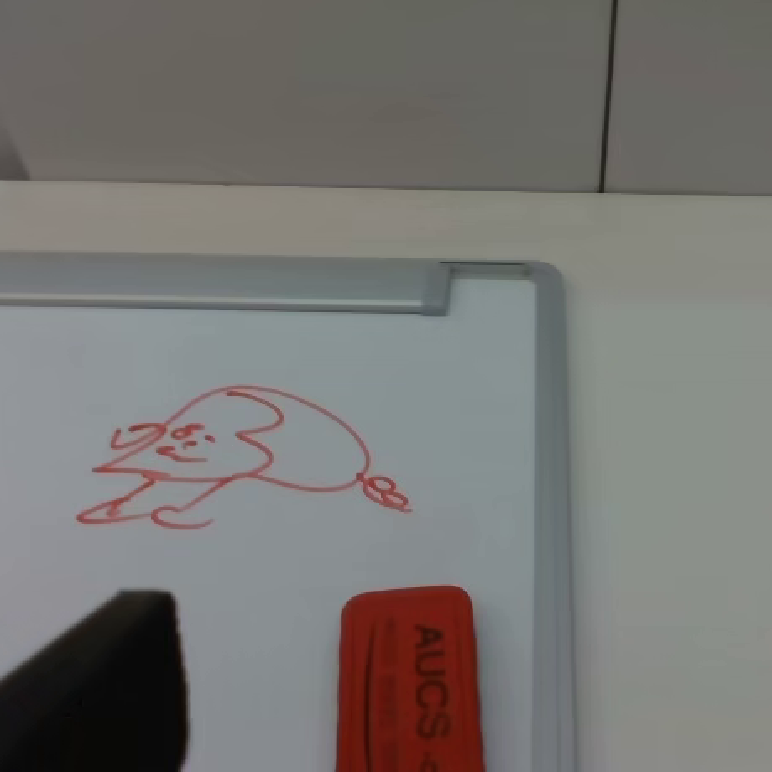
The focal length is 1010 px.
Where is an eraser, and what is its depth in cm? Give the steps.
Position in the image: (406, 653)
Edge pixels: (339, 678), (475, 678)
Apparent size = 475 - 339 = 136 px
Actual size ≈ 5.4 cm
Depth = focal length · actual size / apparent size = 1010 · 5.4 / 136 = 40.1 cm
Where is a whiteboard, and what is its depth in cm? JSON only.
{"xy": [430, 393], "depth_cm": 55.2}
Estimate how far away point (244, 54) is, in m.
0.647
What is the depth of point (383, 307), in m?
0.603
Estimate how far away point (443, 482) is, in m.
0.508
